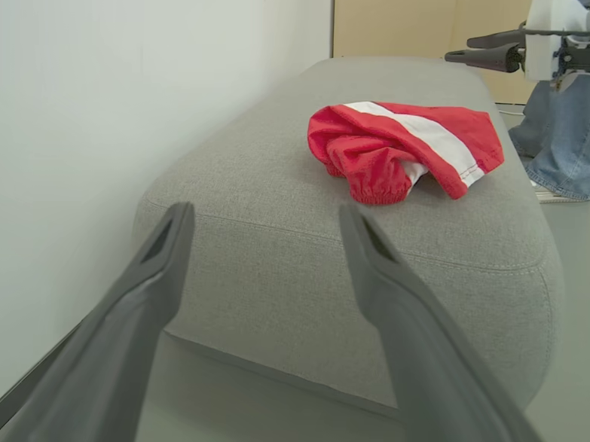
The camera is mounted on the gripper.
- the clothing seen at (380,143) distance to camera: 44.5 centimeters.
